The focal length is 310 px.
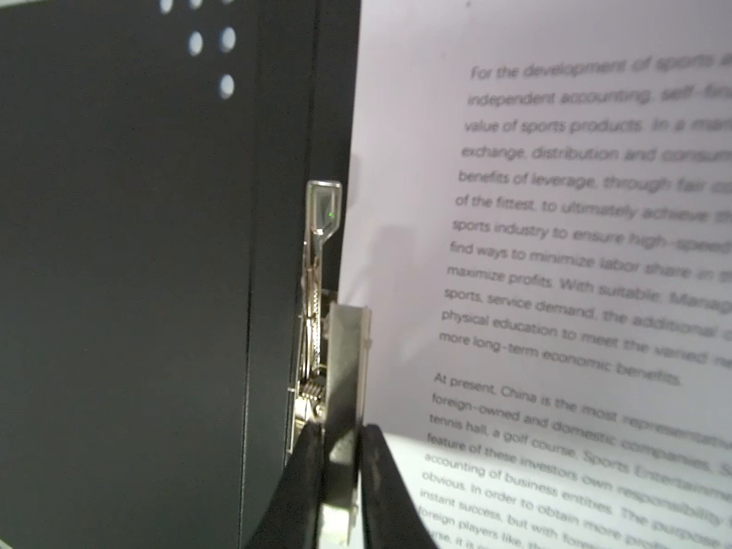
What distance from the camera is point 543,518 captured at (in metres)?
0.099

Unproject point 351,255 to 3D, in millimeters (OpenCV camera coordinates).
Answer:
(-5, -6, 104)

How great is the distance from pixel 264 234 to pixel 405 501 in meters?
0.087

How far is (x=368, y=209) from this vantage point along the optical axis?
0.101m

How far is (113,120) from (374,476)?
0.161m

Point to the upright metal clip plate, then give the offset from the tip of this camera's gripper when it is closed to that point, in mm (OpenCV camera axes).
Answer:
[346,341], offset (3, -32, -14)

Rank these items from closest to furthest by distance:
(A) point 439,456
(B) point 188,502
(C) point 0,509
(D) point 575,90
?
1. (D) point 575,90
2. (A) point 439,456
3. (B) point 188,502
4. (C) point 0,509

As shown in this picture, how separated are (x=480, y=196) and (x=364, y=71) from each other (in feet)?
0.167

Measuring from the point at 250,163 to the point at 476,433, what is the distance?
115 millimetres

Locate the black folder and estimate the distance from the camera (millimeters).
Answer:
(97, 239), 133 millimeters

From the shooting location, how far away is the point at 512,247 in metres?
0.092

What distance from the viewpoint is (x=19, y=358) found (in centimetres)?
16.2

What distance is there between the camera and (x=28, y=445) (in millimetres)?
171

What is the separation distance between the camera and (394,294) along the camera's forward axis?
4.05 inches

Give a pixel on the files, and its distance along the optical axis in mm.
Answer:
(573, 239), 88 mm

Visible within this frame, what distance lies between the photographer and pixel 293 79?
0.101m

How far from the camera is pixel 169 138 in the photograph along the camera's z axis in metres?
0.116

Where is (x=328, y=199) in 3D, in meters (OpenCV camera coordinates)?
(-0.012, -0.023, 0.097)

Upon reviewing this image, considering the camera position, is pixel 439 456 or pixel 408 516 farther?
pixel 439 456

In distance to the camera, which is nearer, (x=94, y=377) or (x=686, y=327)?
(x=686, y=327)
